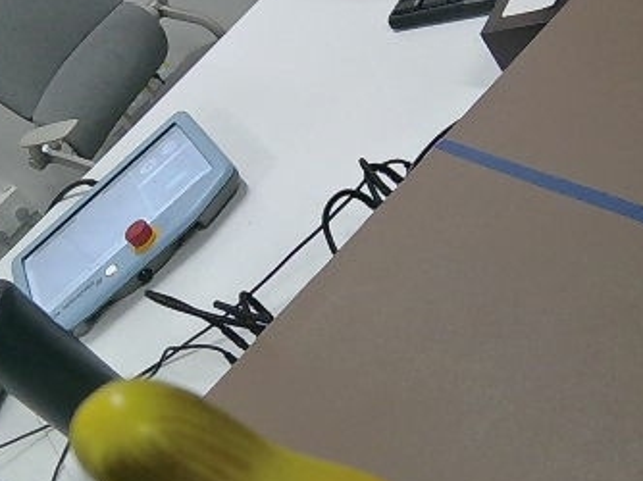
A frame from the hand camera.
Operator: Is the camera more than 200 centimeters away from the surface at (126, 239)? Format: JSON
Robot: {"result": false}
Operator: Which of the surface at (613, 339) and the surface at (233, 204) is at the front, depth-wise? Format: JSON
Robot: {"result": "surface at (613, 339)"}
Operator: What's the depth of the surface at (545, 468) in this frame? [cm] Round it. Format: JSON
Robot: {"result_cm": 44}
